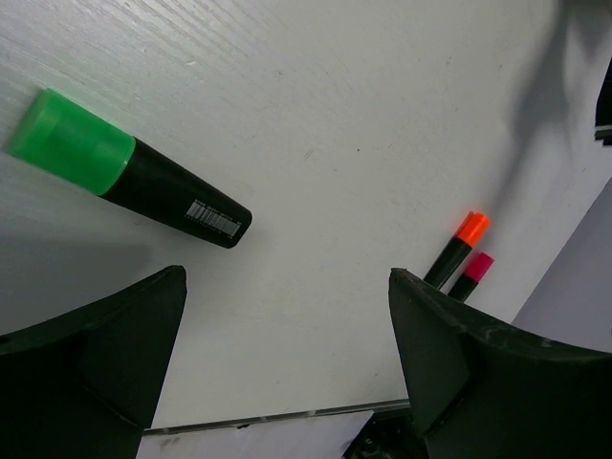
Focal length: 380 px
lateral gap to the green-capped black highlighter at (130, 170) (mm; use signs: + is right) = -60
